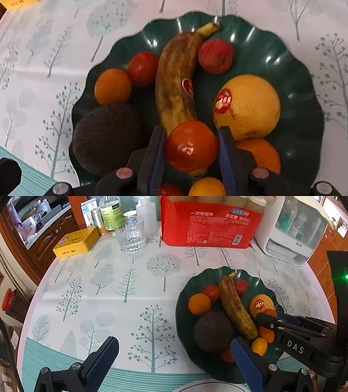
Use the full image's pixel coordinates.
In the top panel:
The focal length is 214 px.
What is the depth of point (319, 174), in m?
0.156
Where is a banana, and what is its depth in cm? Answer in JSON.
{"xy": [174, 87], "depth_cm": 17.9}
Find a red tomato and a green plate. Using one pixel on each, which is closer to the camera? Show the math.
Red tomato: at (191, 146), depth ≈ 10.6 cm
Green plate: at (303, 87), depth ≈ 17.6 cm
Compare the depths: 10.6 < 17.6
Closer to the camera: red tomato
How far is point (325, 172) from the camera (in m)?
0.156
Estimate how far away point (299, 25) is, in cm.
23.3
